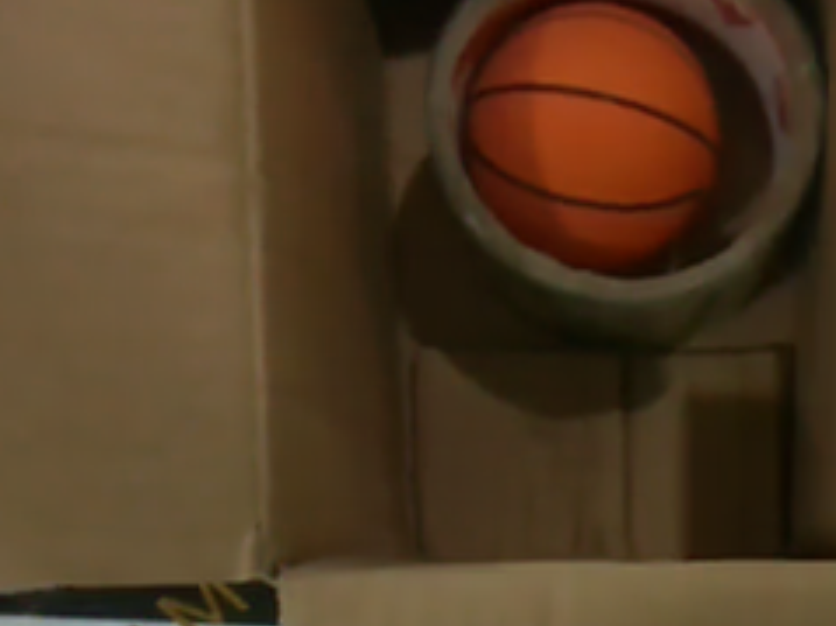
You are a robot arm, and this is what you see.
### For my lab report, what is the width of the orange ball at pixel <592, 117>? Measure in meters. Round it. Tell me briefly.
Around 0.06 m, I'd say.

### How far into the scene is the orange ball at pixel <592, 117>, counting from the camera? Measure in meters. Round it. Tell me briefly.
Somewhere near 0.35 m.

